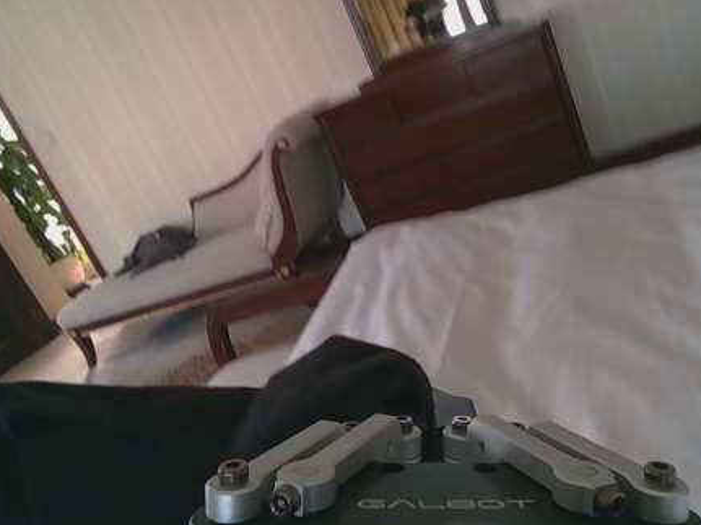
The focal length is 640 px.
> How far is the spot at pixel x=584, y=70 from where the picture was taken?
3.10 m.
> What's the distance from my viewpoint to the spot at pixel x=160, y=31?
3.65 m.
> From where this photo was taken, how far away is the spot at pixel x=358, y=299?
1.33 m.
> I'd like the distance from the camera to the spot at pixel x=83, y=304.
3.77 m.
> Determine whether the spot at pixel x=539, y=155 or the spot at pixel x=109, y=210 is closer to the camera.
The spot at pixel x=539, y=155.
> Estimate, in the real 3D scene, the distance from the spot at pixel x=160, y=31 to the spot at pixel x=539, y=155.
2.24 m.
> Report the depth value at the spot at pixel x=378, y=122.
3.01 m.
